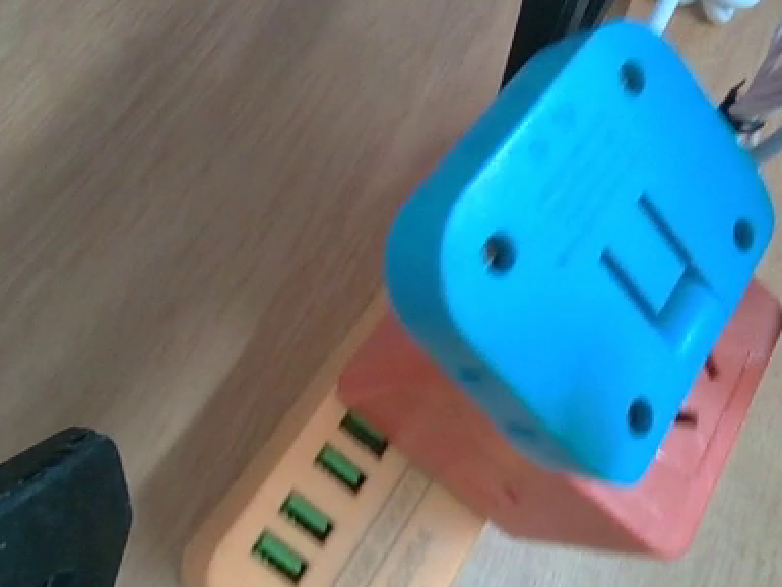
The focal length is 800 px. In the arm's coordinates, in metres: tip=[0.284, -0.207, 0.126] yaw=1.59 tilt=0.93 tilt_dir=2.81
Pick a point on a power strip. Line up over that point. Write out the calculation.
Power strip: at (330, 557)
Spot straight below the gripper: (292, 500)
Offset right in the image ≈ 0.010 m
Offset up in the image ≈ -0.011 m
Image right, in the arm's axes = (cos(yaw), sin(yaw)) = (cos(1.59), sin(1.59)) = (-0.019, 1.000)
Image up, in the arm's axes = (-sin(yaw), cos(yaw)) = (-1.000, -0.019)
Move = offset right × image right + offset up × image up = 0.010 × (-0.019, 1.000) + (-0.011) × (-1.000, -0.019) = (0.011, 0.010) m
Target = tip + move = (0.284, -0.207) + (0.011, 0.010) = (0.295, -0.197) m
Distance to move = √(0.011² + 0.010²) = 0.015 m
Lined up already (within 0.02 m)? 0.015 < 0.02, so yes
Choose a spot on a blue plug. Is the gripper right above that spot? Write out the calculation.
Blue plug: at (573, 258)
Spot straight below the gripper: (292, 500)
Offset right in the image ≈ 0.019 m
Offset up in the image ≈ 0.032 m
Image right, in the arm's axes = (cos(yaw), sin(yaw)) = (cos(1.59), sin(1.59)) = (-0.019, 1.000)
Image up, in the arm's axes = (-sin(yaw), cos(yaw)) = (-1.000, -0.019)
Move = offset right × image right + offset up × image up = 0.019 × (-0.019, 1.000) + 0.032 × (-1.000, -0.019) = (-0.032, 0.018) m
Target = tip + move = (0.284, -0.207) + (-0.032, 0.018) = (0.252, -0.189) m
Distance to move = √((-0.032)² + 0.018²) = 0.037 m
Lined up (within 0.02 m)? 0.037 ≥ 0.02, so no
